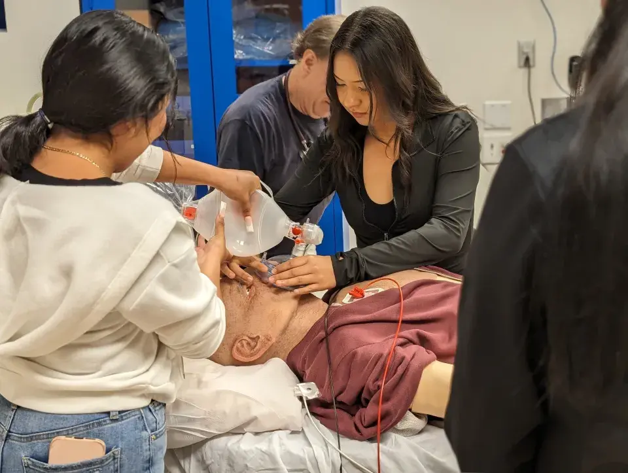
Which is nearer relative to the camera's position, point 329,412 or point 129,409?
point 129,409

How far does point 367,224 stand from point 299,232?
0.18 m

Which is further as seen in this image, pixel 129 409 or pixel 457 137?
pixel 457 137

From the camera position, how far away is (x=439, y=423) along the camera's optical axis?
1132 mm

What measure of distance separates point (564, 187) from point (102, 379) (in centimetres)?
70

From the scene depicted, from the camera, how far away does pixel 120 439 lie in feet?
2.97

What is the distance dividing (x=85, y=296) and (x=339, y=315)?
0.60 metres

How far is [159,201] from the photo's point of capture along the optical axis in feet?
2.77

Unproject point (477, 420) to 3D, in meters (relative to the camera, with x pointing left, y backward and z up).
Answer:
(-0.17, -0.61, -0.19)

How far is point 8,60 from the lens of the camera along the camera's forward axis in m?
2.24

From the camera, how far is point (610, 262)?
1.58 ft

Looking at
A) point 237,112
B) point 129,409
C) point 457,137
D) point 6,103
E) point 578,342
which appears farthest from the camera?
point 6,103

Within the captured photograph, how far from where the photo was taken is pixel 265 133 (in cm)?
189

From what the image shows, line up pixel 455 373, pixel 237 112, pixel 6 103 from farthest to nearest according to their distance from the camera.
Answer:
pixel 6 103
pixel 237 112
pixel 455 373

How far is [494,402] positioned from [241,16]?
2.08 meters

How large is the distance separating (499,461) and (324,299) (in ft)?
2.91

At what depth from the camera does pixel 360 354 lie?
1138 mm

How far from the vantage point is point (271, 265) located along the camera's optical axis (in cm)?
149

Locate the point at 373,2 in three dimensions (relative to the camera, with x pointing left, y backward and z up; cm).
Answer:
(-25, -242, 97)

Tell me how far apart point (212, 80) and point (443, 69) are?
96 centimetres

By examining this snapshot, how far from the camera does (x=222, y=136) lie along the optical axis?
1.90 m

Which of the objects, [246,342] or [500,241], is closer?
[500,241]

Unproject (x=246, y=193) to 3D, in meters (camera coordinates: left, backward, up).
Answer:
(0.17, -1.44, 0.11)
